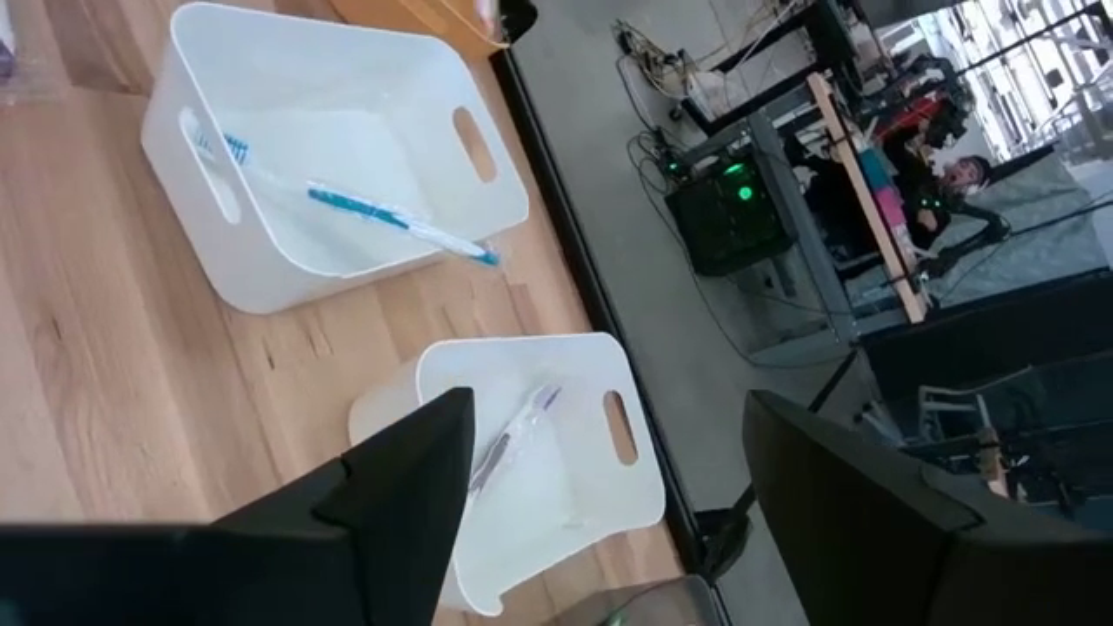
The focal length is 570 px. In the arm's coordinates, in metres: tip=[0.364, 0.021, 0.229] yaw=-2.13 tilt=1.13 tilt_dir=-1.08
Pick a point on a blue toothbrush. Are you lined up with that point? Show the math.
Blue toothbrush: pixel (392, 216)
Where the gripper would land, going straight down: (191, 547)
Offset right in the image: about 0.038 m
Offset up in the image: about 0.188 m
Image right, in the arm's axes = (cos(yaw), sin(yaw)) = (cos(-2.13), sin(-2.13)) = (-0.531, -0.848)
Image up, in the arm's axes = (-sin(yaw), cos(yaw)) = (0.848, -0.531)
Move = offset right * image right + offset up * image up = 0.038 * (-0.531, -0.848) + 0.188 * (0.848, -0.531) = (0.139, -0.132) m
New position = tip + move = (0.364, 0.021) + (0.139, -0.132) = (0.503, -0.111) m
Distance to move = sqrt(0.139^2 + (-0.132)^2) = 0.192 m
Lined up (within 0.02 m)? 0.192 >= 0.02, so no
